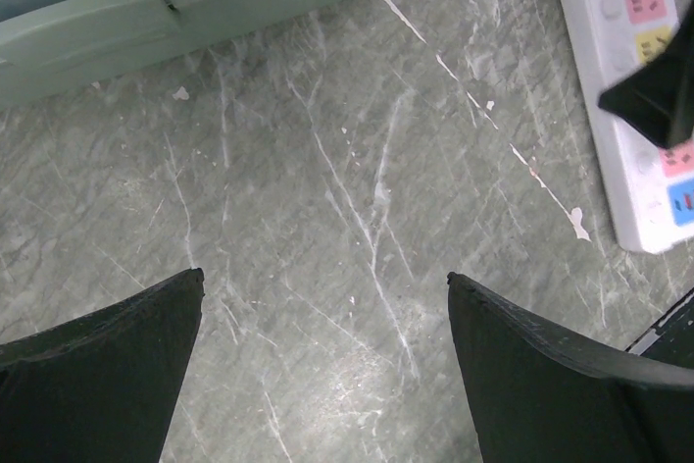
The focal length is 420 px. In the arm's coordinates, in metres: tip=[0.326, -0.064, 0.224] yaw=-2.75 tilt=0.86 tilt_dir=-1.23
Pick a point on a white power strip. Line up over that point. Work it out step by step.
White power strip: at (620, 22)
Spot straight below the gripper: (319, 243)
Error right in the picture ≈ 0.236 m
Error up in the picture ≈ 0.181 m
Picture right, in the arm's axes = (cos(yaw), sin(yaw)) = (cos(-2.75), sin(-2.75)) = (-0.924, -0.382)
Picture up, in the arm's axes = (-sin(yaw), cos(yaw)) = (0.382, -0.924)
Move = error right × picture right + error up × picture up = 0.236 × (-0.924, -0.382) + 0.181 × (0.382, -0.924) = (-0.149, -0.257) m
New position = tip + move = (0.326, -0.064) + (-0.149, -0.257) = (0.177, -0.321) m
Length of the move = √((-0.149)² + (-0.257)²) = 0.297 m
Lined up before moving (within 0.02 m)? 0.297 ≥ 0.02, so no
